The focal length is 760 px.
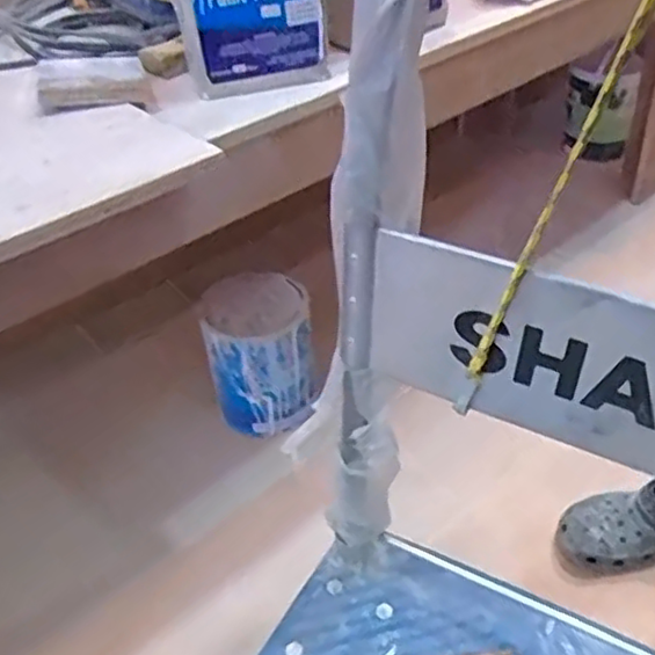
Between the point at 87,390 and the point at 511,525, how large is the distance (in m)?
0.815

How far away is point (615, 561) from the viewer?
93.9 centimetres

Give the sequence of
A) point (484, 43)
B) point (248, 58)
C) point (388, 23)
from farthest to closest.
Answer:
1. point (484, 43)
2. point (248, 58)
3. point (388, 23)

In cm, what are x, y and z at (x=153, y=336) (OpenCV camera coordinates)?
(-32.7, 1.8, 146.0)

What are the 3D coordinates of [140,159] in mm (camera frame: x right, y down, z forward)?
(-180, -162, 748)

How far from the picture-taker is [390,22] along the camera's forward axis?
48.1cm

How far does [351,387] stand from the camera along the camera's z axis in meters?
0.659

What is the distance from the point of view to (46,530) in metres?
1.385

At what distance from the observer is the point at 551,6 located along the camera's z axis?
110.8 centimetres

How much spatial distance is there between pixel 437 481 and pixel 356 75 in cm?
72.5

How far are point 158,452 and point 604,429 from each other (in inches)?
42.58

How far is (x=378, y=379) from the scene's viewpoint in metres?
0.660

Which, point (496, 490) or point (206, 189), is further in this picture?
point (496, 490)

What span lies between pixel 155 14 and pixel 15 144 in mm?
388

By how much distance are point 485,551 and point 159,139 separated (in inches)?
26.27

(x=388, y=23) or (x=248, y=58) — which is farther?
(x=248, y=58)

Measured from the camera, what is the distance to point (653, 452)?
21.30 inches

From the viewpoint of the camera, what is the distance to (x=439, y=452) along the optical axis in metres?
1.116

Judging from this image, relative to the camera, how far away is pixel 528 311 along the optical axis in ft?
1.756

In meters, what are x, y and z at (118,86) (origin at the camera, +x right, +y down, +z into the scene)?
(-0.236, -0.274, 0.881)

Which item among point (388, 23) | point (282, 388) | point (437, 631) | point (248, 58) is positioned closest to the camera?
point (388, 23)

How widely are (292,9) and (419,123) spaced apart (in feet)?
1.372

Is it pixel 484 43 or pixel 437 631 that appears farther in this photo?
pixel 484 43
